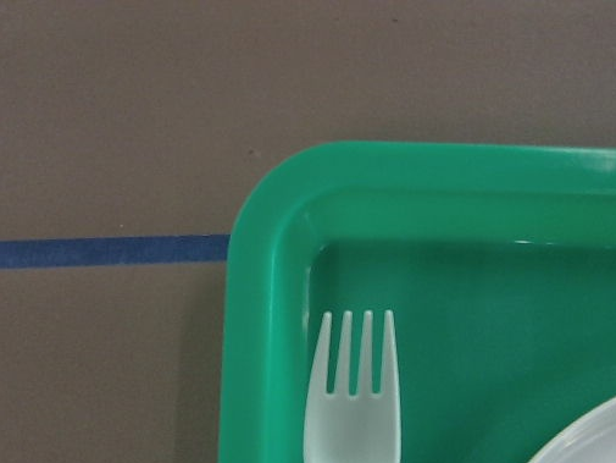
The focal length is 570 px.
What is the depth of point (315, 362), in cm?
18.1
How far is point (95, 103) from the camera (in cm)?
21.3
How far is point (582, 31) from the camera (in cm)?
20.9
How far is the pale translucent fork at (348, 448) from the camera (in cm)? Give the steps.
Actual span ≈ 2.7 cm
Edges: (304, 448), (400, 448)
Apparent span = 400 - 304 = 96 px
Distance from the camera = focal length * actual span / apparent span = 570 * 2.7 / 96 = 16.0 cm
